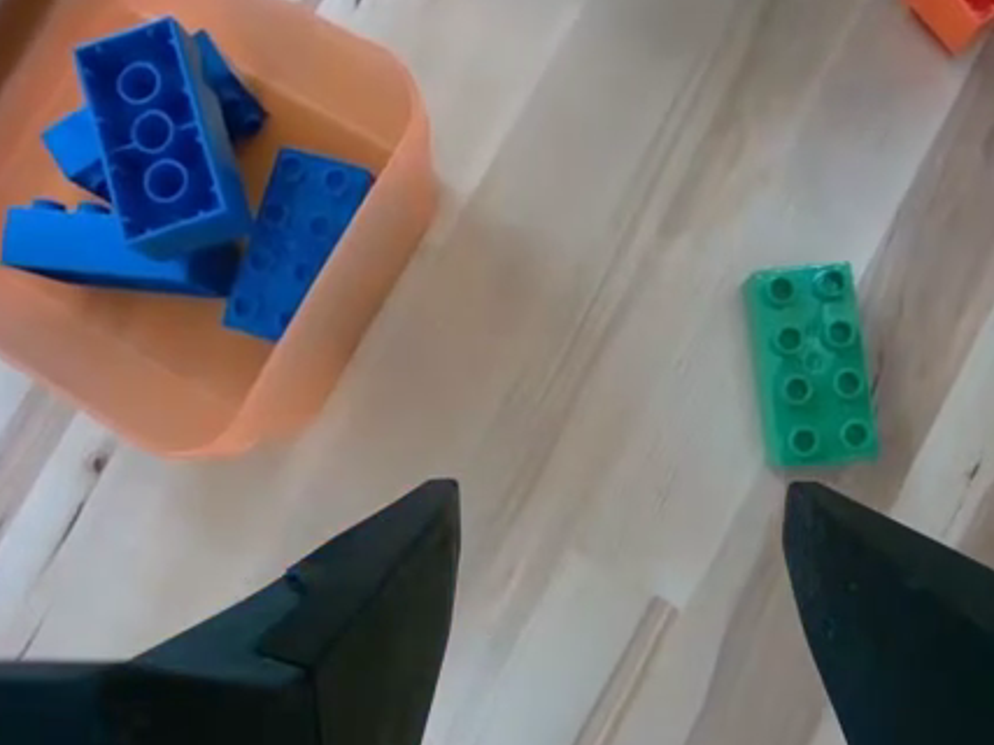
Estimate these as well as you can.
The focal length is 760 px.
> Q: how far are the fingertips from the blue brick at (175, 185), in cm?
The fingertips are 19.0cm from the blue brick at (175, 185).
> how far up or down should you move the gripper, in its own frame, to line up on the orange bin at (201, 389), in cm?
The up/down offset of the orange bin at (201, 389) from the tool axis, in the tool frame, is 3.6cm down.
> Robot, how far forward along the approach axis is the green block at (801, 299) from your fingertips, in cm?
Estimated 13.9cm.
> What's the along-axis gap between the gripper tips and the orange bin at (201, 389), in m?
0.153m along the approach axis.
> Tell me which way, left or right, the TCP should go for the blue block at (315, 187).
Left, as far as I can tell.
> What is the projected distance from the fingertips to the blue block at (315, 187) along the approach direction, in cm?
The blue block at (315, 187) is 16.0cm ahead.
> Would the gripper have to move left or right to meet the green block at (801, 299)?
That's right.
